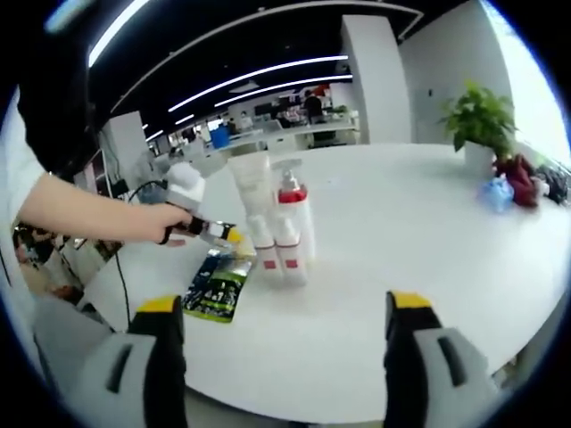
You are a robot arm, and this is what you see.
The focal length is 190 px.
farther one between the spot at pixel column 248, row 143 and the dark green sachet located at column 218, row 284: spot at pixel column 248, row 143
farther item, the white tube located at column 253, row 199 vs the spot at pixel column 151, row 129: spot at pixel column 151, row 129
more remote of the spot at pixel column 184, row 232 and the spot at pixel column 395, row 83: spot at pixel column 395, row 83
distance between the dark green sachet located at column 218, row 284 and the white tube located at column 253, row 199 (millimetres): 162
